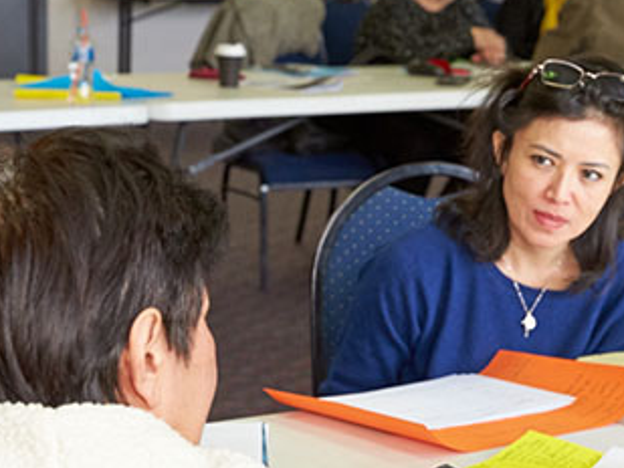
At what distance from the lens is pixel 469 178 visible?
2.79m

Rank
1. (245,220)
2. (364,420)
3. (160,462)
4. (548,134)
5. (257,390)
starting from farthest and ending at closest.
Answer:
(245,220) > (257,390) > (548,134) > (364,420) > (160,462)

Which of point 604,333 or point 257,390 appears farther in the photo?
point 257,390

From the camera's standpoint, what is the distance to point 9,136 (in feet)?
15.8

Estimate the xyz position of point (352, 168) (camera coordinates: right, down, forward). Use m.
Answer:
(0.13, -0.21, 5.21)

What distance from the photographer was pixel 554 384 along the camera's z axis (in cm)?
212

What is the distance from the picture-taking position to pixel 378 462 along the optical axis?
1834mm

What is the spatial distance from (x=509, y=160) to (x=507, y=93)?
4.5 inches

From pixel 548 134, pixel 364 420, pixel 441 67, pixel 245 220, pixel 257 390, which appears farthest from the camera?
pixel 245 220

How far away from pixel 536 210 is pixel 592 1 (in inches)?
114

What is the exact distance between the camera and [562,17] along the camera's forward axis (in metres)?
5.31

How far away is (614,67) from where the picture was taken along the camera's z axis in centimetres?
243

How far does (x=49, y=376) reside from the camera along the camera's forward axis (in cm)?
106

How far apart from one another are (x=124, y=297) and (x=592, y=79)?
1.43 metres

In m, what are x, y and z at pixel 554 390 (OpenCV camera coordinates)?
(0.32, 0.21, 2.10)

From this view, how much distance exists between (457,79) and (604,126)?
2.99 metres

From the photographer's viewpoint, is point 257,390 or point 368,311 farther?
point 257,390

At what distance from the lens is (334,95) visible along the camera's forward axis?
4.84 meters

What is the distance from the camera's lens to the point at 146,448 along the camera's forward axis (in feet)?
3.32

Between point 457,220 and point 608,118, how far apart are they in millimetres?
275

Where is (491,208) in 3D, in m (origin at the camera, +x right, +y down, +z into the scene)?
(0.27, -0.04, 2.43)

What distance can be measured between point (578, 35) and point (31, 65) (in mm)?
4691

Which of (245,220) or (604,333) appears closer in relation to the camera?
(604,333)
